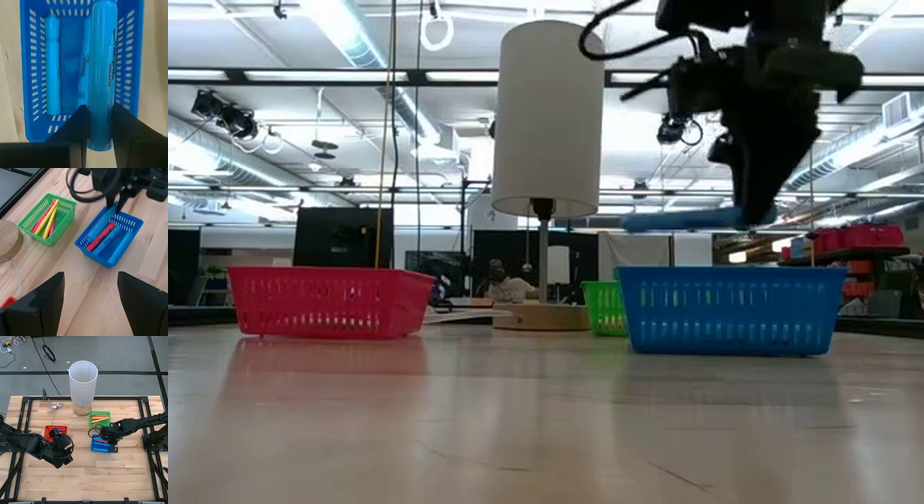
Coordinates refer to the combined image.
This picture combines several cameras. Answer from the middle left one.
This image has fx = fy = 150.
> Looking at the image, does the blue basket at (132,222) sit to the right of the end effector?
yes
> How far in front of the tool tip does the blue basket at (132,222) sit along the gripper's axis, ignoring sideways offset, in centimetres? A rough figure will do. Number only.
31
